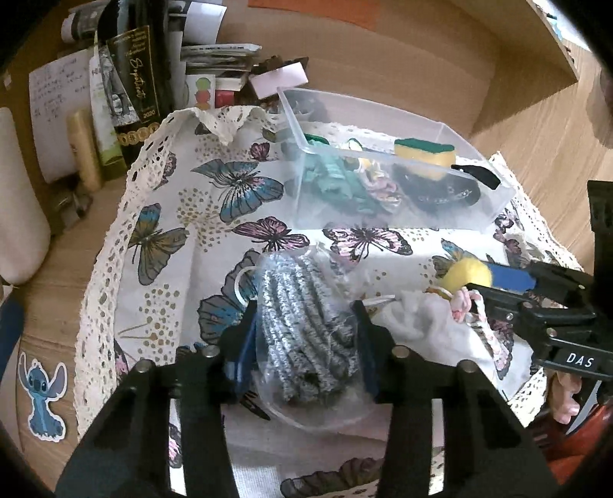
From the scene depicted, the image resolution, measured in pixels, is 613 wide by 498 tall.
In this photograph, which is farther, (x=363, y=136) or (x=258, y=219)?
(x=363, y=136)

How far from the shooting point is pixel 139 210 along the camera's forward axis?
0.502 ft

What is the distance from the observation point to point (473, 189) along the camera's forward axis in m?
0.18

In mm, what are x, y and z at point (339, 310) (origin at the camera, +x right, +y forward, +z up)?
(15, 105, -29)

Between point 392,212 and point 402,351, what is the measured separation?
0.14m

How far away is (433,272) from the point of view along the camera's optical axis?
0.18 meters

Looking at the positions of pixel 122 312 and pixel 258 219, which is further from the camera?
pixel 258 219

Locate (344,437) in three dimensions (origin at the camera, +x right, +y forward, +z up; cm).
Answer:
(1.8, 8.5, -9.1)

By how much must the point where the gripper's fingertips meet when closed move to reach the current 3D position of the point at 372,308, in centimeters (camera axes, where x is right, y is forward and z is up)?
(3.9, 0.3, -0.2)

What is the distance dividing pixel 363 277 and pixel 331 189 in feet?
0.21

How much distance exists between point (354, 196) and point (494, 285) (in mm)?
136

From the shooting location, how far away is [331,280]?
11.6cm

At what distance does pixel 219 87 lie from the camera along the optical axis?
21.1 centimetres

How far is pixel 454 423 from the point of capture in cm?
4.6

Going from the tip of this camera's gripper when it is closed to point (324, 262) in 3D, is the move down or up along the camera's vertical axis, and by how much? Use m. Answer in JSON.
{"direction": "up", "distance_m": 0.027}

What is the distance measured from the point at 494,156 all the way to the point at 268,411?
22.58 inches

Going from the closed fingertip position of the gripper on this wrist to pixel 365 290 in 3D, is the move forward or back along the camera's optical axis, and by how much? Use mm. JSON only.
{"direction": "forward", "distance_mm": 23}

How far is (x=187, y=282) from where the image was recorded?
0.412ft

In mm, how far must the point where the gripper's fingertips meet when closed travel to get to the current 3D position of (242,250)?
58

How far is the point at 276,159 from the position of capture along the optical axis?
244 mm

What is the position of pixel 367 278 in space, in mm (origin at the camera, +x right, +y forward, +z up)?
(43, 161, -22)

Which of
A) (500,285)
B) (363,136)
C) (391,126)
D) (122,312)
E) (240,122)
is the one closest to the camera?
(122,312)

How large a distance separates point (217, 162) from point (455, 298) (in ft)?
0.77

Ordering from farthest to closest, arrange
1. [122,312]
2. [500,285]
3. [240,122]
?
[240,122] → [500,285] → [122,312]

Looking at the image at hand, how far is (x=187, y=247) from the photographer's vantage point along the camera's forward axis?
0.14 metres

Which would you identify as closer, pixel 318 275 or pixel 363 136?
pixel 318 275

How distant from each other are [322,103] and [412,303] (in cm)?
24.2
